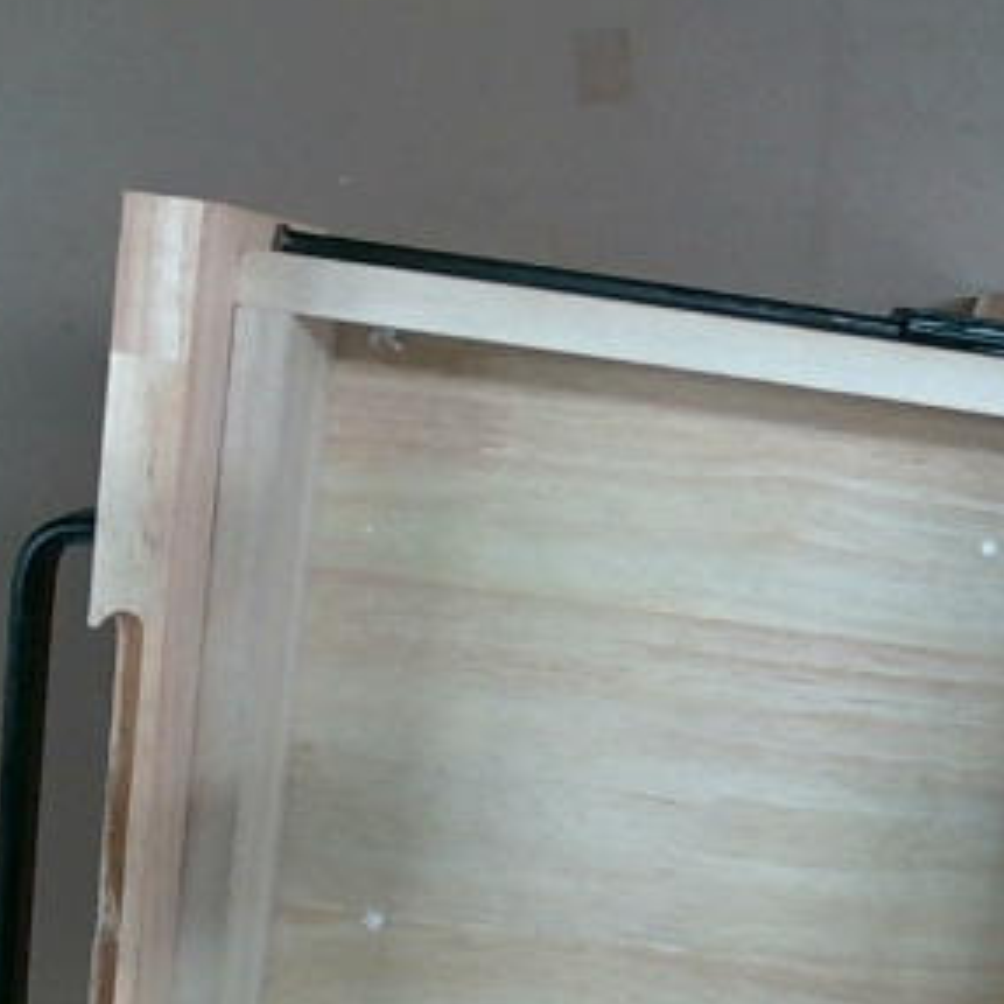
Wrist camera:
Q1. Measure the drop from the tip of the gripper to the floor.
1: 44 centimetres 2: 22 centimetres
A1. 1: 44 centimetres

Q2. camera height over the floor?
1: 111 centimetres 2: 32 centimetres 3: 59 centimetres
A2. 3: 59 centimetres

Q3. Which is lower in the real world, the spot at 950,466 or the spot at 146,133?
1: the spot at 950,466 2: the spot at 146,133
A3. 2: the spot at 146,133

